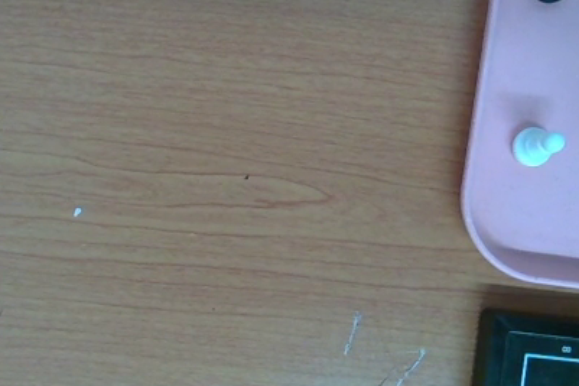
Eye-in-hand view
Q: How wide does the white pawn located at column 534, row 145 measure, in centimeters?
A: 1.6
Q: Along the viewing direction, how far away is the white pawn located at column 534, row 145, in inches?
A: 8.9
